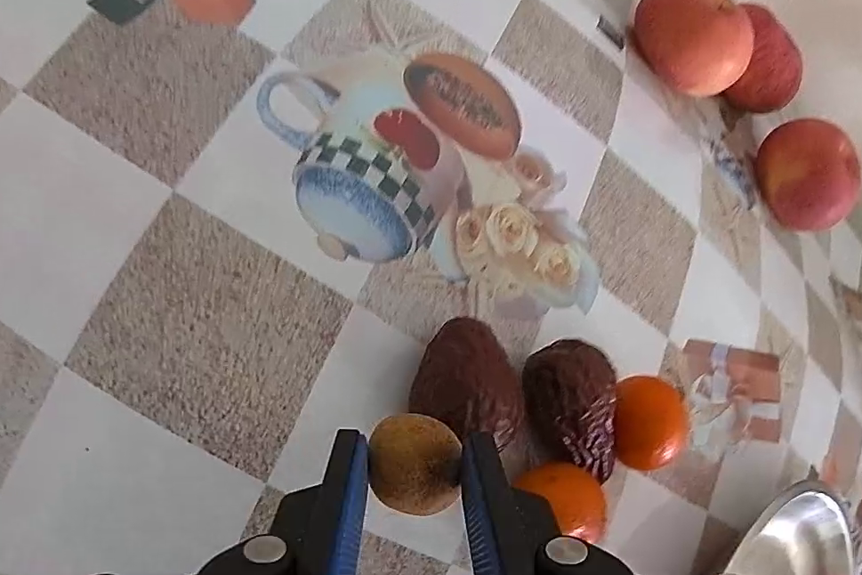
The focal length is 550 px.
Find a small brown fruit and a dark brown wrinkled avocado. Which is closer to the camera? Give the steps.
Small brown fruit: at (415, 452), depth ~ 11.5 cm
Dark brown wrinkled avocado: at (465, 384), depth ~ 14.4 cm
Compare the depths: 11.5 < 14.4
Closer to the camera: small brown fruit
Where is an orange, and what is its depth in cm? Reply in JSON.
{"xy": [653, 420], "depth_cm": 16.9}
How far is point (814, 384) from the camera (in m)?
0.268
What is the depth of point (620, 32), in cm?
26.1
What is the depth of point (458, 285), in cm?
17.9
